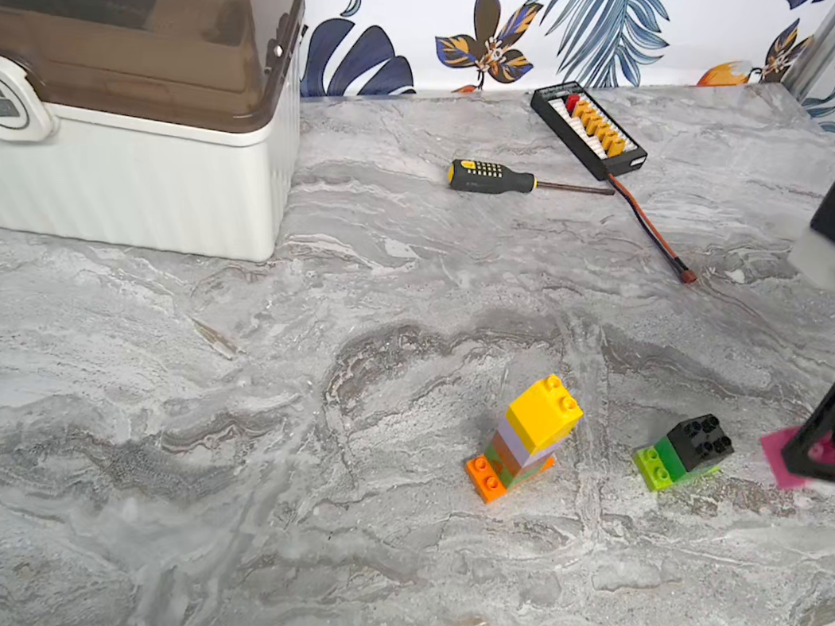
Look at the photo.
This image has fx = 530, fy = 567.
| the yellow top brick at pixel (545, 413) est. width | 4.1 centimeters |
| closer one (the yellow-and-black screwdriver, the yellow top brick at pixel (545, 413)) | The yellow top brick |
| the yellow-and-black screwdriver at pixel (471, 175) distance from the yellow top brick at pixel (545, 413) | 30.9 centimeters |
